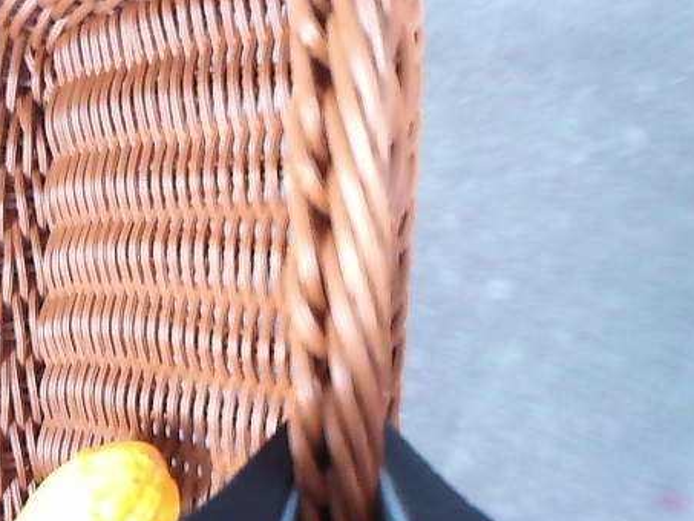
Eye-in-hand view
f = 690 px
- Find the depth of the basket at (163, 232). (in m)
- 0.203 meters
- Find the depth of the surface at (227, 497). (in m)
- 0.091 meters
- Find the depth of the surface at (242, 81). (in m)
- 0.189 meters
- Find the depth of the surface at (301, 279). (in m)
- 0.097 meters
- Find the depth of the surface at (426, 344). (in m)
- 0.351 meters
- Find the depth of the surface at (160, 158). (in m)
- 0.206 meters
